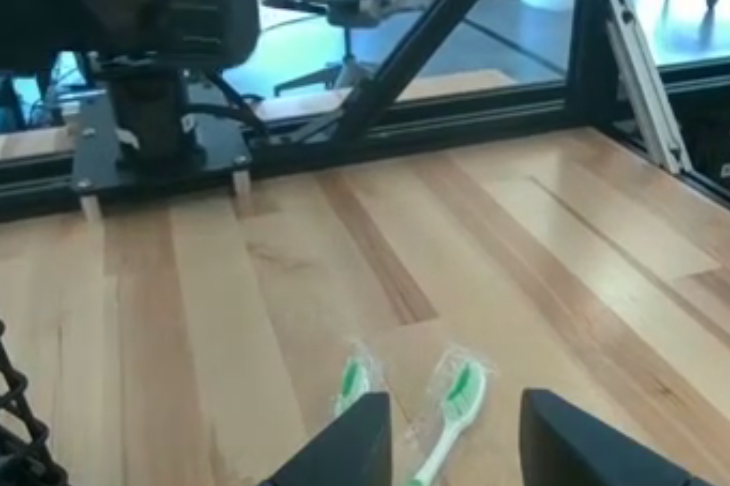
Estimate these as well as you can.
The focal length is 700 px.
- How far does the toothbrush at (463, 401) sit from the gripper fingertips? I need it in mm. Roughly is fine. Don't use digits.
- two hundred fourteen millimetres
